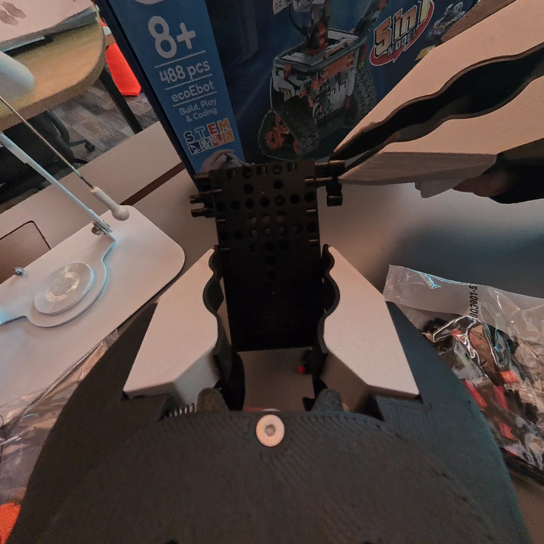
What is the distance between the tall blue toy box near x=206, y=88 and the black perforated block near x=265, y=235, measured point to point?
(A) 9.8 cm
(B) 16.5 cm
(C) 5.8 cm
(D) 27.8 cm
(B)
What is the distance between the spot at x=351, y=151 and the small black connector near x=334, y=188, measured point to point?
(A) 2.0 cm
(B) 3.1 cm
(A)
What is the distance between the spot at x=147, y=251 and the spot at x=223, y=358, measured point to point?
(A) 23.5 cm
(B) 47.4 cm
(A)
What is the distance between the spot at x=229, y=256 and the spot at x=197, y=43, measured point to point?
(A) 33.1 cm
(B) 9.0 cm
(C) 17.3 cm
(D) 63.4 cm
(C)
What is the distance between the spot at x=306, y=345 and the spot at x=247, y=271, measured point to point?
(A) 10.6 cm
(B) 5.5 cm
(B)
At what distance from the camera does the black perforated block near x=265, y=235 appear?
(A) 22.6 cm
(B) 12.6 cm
(B)
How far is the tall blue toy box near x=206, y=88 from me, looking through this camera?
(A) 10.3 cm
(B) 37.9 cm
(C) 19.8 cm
(C)
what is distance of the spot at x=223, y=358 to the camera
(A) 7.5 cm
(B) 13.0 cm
(A)
